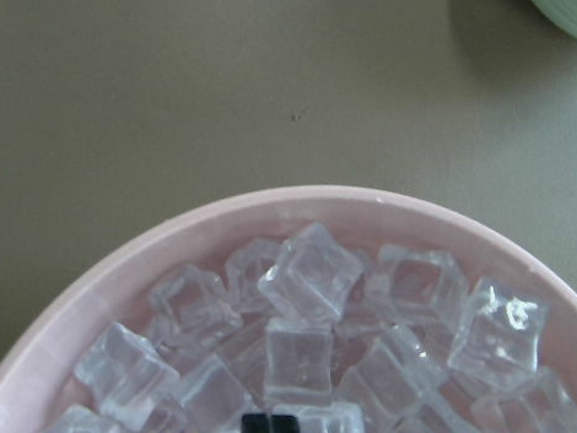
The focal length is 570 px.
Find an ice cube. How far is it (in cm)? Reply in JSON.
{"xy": [314, 272], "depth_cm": 17.8}
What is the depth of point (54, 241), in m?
0.241
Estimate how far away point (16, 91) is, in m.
0.251
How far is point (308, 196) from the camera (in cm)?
15.6
